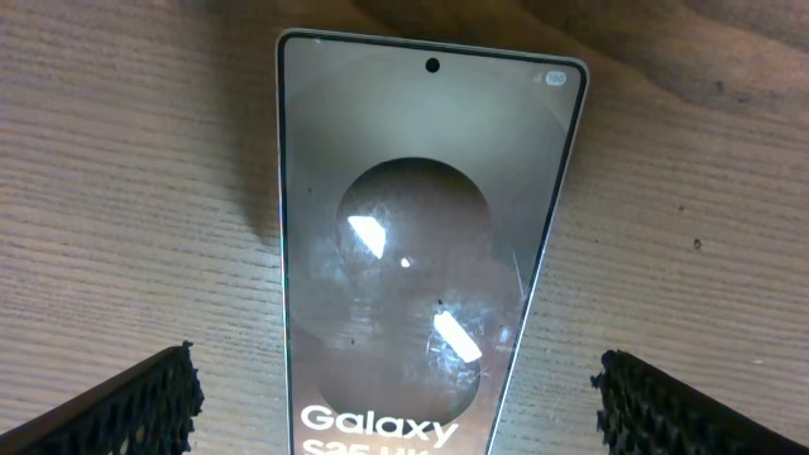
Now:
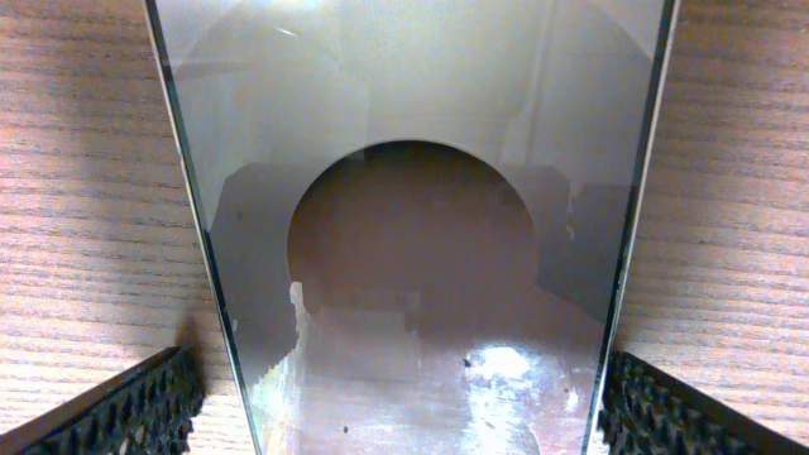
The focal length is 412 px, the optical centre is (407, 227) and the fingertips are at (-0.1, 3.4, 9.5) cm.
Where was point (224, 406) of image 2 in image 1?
[264, 322]
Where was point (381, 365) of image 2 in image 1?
[383, 298]
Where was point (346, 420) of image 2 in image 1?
[354, 335]
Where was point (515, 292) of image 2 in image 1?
[474, 258]
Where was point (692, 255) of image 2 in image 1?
[589, 249]
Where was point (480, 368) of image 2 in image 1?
[448, 306]
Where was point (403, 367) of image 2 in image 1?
[397, 301]
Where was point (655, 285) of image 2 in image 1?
[564, 265]
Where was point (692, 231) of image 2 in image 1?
[591, 234]
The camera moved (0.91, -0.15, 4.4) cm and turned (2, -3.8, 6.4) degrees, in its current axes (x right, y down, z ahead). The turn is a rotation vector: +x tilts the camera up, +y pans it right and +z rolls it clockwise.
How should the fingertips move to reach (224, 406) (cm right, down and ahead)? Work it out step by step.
Match in image 1: (264, 322)
Lens distortion: small
Corrected for the turn = (264, 322) rotated by (-2, 3.8, -6.4) degrees = (305, 349)
Disparity in x = 305 - 224 = 81 px
Pixels from centre = 305 - 407 = -102 px
Depth = (focal length × move right - pixels from centre × move ahead) / disparity = (412 × 0.91 - (-102) × 4.4) / 81 = (374.92 - (-448.8)) / 81 = 823.72 / 81 = 10.2 cm
Right of the camera = (x - centre x) × depth / focal length = (224 - 407) × 10.2 / 412 = -4.5 cm
Down from the camera = (y - centre y) × depth / focal length = (406 - 227) × 10.2 / 412 = 4.4 cm
Offset = (right, down, depth) - fingertips = (-4.5, 4.4, 10.2) - (-0.1, 3.4, 9.5) = (-4.4, 1.0, 0.7) cm
Between the fingers? maybe
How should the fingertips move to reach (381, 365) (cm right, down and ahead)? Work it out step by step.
Match in image 1: (383, 298)
Lens distortion: small
Corrected for the turn = (383, 298) rotated by (-2, 3.8, -6.4) degrees = (419, 314)
Disparity in y = 314 - 365 = -51 px
Pixels from centre = 314 - 227 = 87 px
Depth = (focal length × move down - pixels from centre × move ahead) / disparity = (412 × (-0.15) - 87 × 4.4) / (-51) = (-61.8 - 382.8) / (-51) = -444.6 / (-51) = 8.7 cm
Right of the camera = (x - centre x) × depth / focal length = (381 - 407) × 8.7 / 412 = -0.5 cm
Down from the camera = (y - centre y) × depth / focal length = (365 - 227) × 8.7 / 412 = 2.9 cm
Offset = (right, down, depth) - fingertips = (-0.5, 2.9, 8.7) - (-0.1, 3.4, 9.5) = (-0.4, -0.5, -0.8) cm
Between the fingers? yes
